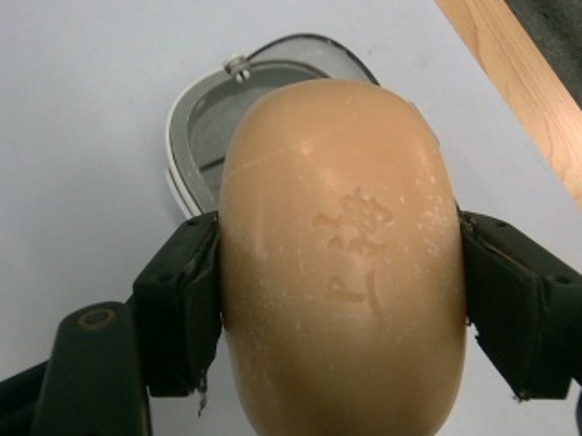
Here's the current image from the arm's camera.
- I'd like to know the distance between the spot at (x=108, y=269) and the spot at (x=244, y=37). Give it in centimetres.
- 13.7 cm
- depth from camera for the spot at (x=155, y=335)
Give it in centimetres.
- 7.0 cm
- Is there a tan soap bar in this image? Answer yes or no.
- Yes
